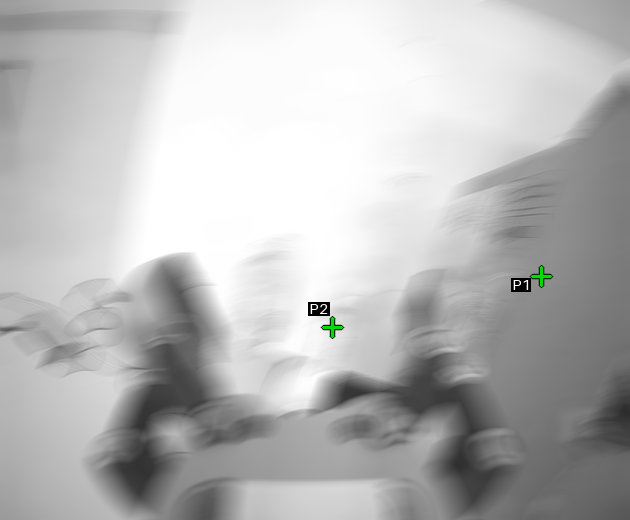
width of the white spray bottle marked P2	4 cm
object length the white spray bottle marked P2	15 cm
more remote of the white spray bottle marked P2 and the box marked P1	the white spray bottle
